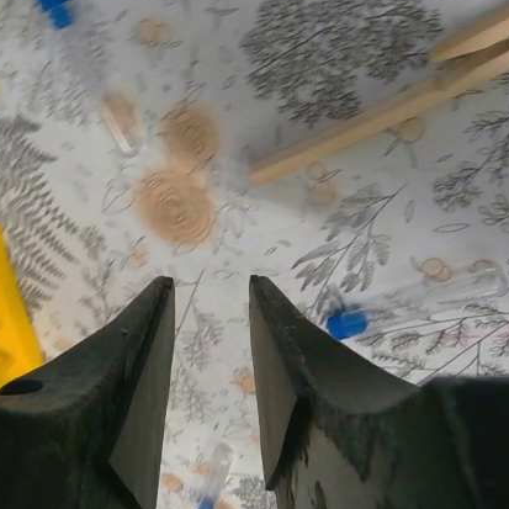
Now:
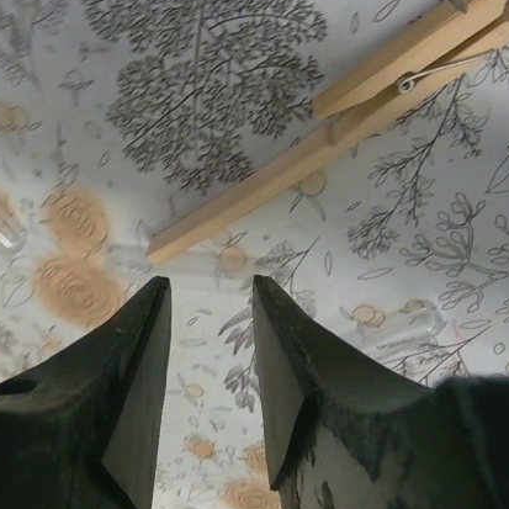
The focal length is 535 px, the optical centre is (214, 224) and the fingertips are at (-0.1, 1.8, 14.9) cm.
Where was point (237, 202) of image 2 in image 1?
[341, 134]
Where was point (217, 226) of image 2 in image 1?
[317, 155]
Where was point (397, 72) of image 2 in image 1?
out of view
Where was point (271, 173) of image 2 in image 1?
[376, 113]
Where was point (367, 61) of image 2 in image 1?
[487, 16]
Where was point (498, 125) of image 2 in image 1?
out of view
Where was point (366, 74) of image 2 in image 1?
[486, 25]
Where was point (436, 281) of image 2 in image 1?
[508, 244]
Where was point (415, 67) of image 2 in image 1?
out of view
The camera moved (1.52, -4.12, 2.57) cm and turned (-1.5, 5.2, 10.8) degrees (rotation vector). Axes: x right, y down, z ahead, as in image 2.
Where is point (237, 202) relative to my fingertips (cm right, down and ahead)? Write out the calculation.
Same point in image 1: (341, 134)
Lens distortion: small
With the camera's turn undone = (341, 134) rotated by (1.5, -5.2, -10.8) degrees = (271, 104)
Disparity in y = 104 - 202 = -98 px
Pixels from centre = 104 - 224 = -120 px
Depth = (focal length × move down - pixels from centre × move ahead) / disparity = (535 × (-4.12) - (-120) × 2.57) / (-98) = (-2204.2 - (-308.4)) / (-98) = -1895.8 / (-98) = 19.3 cm
Right of the camera = (x - centre x) × depth / focal length = (237 - 214) × 19.3 / 535 = 0.8 cm
Down from the camera = (y - centre y) × depth / focal length = (202 - 224) × 19.3 / 535 = -0.8 cm
From the fingertips = (right, down, depth) - fingertips = (0.8, -0.8, 19.3) - (-0.1, 1.8, 14.9) = (0.9, -2.6, 4.4) cm
Between the fingers? no
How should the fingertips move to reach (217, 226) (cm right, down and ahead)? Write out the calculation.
Same point in image 1: (317, 155)
Lens distortion: small
With the camera's turn undone = (317, 155) rotated by (1.5, -5.2, -10.8) degrees = (252, 128)
Disparity in y = 128 - 226 = -98 px
Pixels from centre = 128 - 224 = -96 px
Depth = (focal length × move down - pixels from centre × move ahead) / disparity = (535 × (-4.12) - (-96) × 2.57) / (-98) = (-2204.2 - (-246.72)) / (-98) = -1957.48 / (-98) = 20.0 cm
Right of the camera = (x - centre x) × depth / focal length = (217 - 214) × 20.0 / 535 = 0.1 cm
Down from the camera = (y - centre y) × depth / focal length = (226 - 224) × 20.0 / 535 = 0.1 cm
From the fingertips = (right, down, depth) - fingertips = (0.1, 0.1, 20.0) - (-0.1, 1.8, 14.9) = (0.2, -1.7, 5.1) cm
Between the fingers? no
